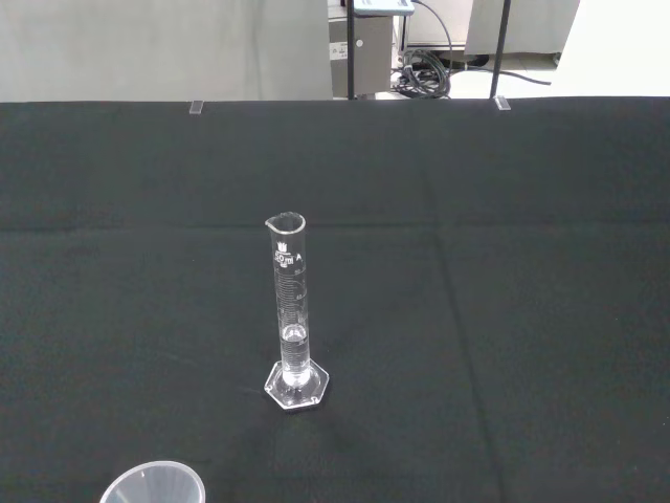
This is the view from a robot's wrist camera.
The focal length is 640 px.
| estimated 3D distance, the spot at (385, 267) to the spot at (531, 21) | 1.955 m. |
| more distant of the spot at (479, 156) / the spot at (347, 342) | The spot at (479, 156). |
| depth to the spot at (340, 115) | 1.017 m. |
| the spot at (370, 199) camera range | 0.846 m. |
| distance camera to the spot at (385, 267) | 0.744 m. |
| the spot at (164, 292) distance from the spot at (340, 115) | 0.450 m. |
